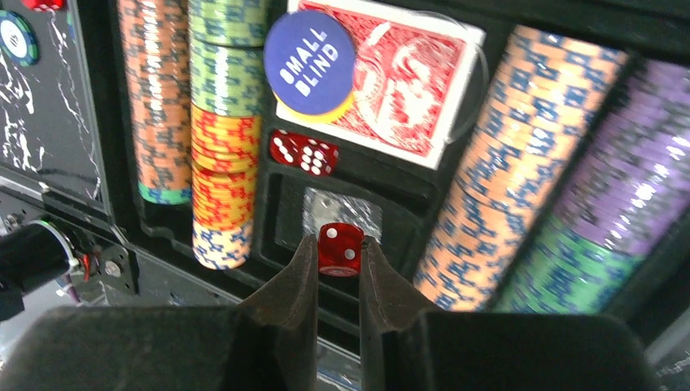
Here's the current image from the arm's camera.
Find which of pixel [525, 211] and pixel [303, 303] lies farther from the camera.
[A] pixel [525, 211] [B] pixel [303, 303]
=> [A]
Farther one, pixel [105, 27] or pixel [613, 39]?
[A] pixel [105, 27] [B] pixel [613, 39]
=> [A]
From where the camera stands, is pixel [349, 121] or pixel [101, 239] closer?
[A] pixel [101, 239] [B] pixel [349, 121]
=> [B]
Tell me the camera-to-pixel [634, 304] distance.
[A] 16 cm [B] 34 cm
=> [A]
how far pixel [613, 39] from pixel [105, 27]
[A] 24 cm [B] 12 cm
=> [A]
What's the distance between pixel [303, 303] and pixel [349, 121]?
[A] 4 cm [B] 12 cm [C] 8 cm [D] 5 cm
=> [B]
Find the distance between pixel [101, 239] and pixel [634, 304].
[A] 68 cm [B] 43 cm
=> [B]
